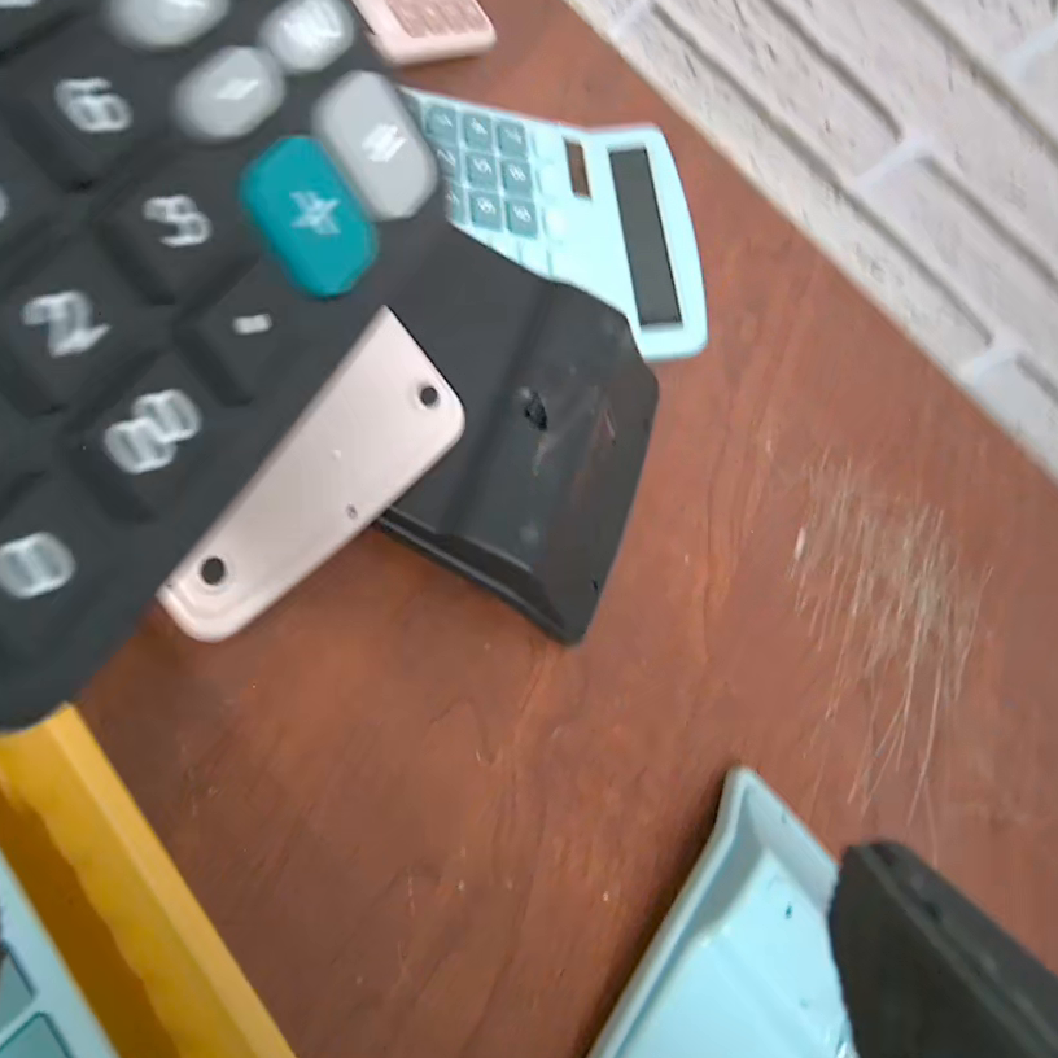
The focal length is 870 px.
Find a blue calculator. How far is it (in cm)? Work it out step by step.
Pixel: (573, 200)
Edges: (439, 96), (702, 279)
Apparent span = √((702 - 439)² + (279 - 96)²) = 320 px
Actual span ≈ 14.9 cm
Depth = focal length · actual span / apparent span = 870 · 14.9 / 320 = 40.5 cm
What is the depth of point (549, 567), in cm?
31.2
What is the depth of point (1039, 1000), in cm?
7.3
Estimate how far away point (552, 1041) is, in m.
0.27
